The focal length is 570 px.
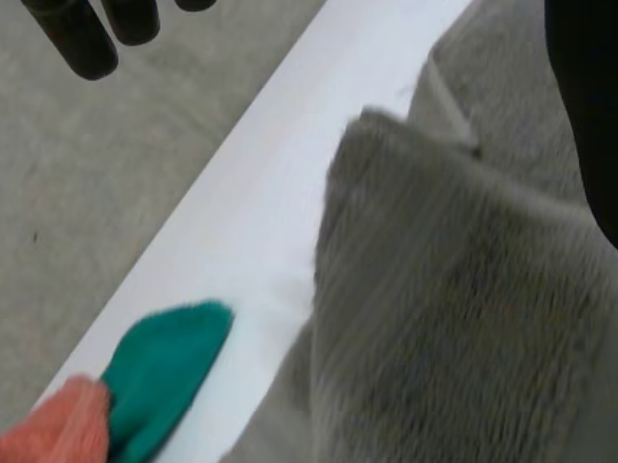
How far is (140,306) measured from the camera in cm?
51.9

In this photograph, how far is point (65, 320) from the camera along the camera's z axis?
0.605 m

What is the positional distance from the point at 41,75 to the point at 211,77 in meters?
0.181

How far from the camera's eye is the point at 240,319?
358mm

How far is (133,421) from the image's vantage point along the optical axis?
12.65 inches

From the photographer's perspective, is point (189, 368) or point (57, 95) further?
point (57, 95)

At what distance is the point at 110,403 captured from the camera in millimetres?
339

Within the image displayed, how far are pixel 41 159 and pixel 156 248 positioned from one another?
148 millimetres

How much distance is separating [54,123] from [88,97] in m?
0.045

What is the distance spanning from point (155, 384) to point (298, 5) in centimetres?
51.7

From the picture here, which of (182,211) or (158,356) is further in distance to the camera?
(182,211)

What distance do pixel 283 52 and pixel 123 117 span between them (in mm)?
211

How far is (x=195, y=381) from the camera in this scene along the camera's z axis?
0.335 m

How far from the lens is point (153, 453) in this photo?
1.074 ft

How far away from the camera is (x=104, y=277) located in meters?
0.618

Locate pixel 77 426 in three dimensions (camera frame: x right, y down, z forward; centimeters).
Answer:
(-12.5, 10.5, 30.8)

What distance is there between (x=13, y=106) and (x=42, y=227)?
125 mm

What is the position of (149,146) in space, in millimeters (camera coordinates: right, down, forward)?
(-177, -95, 623)

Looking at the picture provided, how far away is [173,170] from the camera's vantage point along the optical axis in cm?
63.9

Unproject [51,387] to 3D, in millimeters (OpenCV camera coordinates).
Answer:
(-266, 161, 587)
